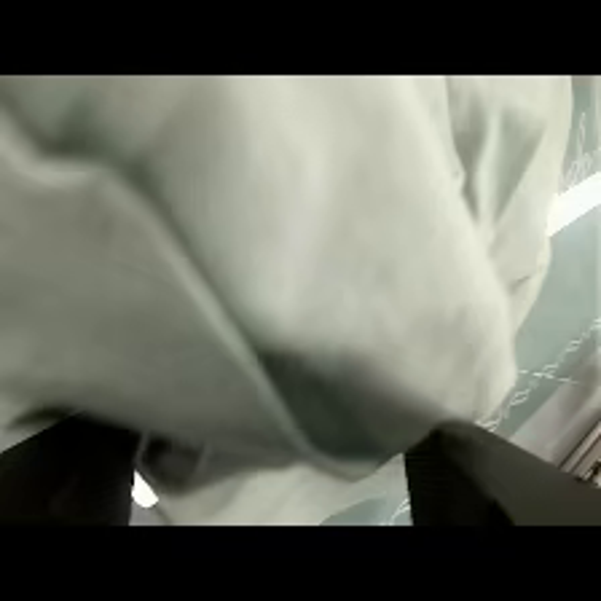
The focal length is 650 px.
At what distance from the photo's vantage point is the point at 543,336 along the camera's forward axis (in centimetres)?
38.2

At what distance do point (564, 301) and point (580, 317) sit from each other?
2.8cm

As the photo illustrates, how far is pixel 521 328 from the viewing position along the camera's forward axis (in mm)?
362

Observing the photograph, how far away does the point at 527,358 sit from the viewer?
14.60 inches

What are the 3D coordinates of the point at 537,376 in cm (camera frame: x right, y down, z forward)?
(15.3, 3.9, 38.2)

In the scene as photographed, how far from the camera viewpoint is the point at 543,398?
0.390 meters

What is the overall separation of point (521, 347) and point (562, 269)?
0.063 m

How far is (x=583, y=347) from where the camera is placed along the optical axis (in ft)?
1.388

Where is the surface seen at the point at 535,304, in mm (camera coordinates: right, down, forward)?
(147, -4, 371)

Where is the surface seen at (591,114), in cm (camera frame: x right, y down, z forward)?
(19.0, -12.1, 39.4)

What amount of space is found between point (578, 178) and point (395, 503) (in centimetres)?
23.5

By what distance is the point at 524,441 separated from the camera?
1.247 ft

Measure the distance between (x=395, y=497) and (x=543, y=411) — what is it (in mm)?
153

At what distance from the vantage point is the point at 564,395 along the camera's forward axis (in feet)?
1.350

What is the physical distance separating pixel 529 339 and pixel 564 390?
0.065 m

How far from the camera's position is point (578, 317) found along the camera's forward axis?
413 millimetres

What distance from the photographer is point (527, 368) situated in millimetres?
372

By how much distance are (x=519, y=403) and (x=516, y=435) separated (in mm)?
19
